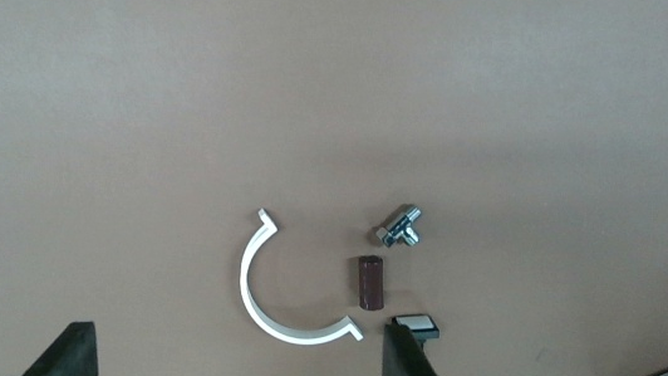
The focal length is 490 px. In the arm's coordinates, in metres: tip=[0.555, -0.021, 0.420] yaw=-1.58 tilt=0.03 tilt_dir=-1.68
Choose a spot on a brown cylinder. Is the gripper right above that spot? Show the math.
Brown cylinder: pixel (371, 265)
Going straight down, the gripper lands at: (251, 187)
Error right in the image: about 0.142 m
Error up in the image: about -0.096 m
Image right, in the arm's axes = (cos(yaw), sin(yaw)) = (cos(-1.58), sin(-1.58)) = (-0.009, -1.000)
Image up, in the arm's axes = (-sin(yaw), cos(yaw)) = (1.000, -0.009)
Move = error right * image right + error up * image up = 0.142 * (-0.009, -1.000) + (-0.096) * (1.000, -0.009) = (-0.097, -0.141) m
Target = tip + move = (0.555, -0.021) + (-0.097, -0.141) = (0.458, -0.162) m
Distance to move = sqrt((-0.097)^2 + (-0.141)^2) = 0.171 m
Lined up (within 0.02 m)? 0.171 >= 0.02, so no
